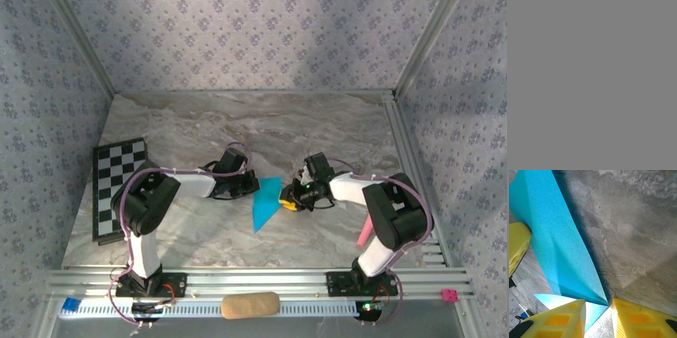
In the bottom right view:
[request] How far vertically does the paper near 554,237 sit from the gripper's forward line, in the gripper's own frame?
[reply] up: 3.7cm
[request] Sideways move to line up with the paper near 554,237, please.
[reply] left: 3.3cm
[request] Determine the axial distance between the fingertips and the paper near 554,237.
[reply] around 3.0cm
